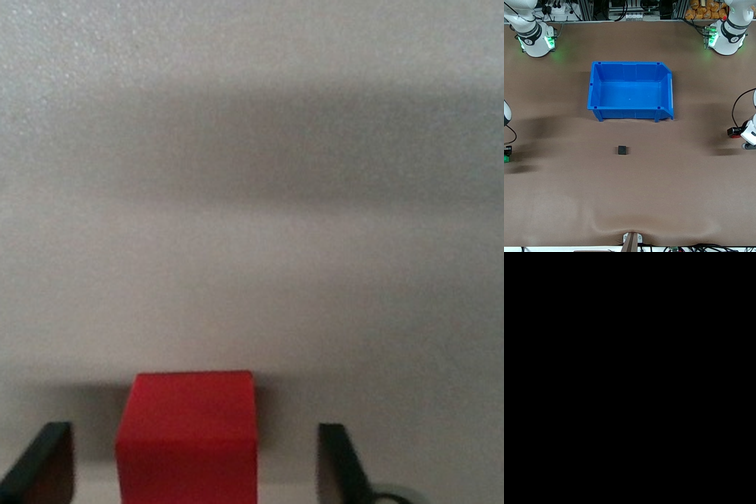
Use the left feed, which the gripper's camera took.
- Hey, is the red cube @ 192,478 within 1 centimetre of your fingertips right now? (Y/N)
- N
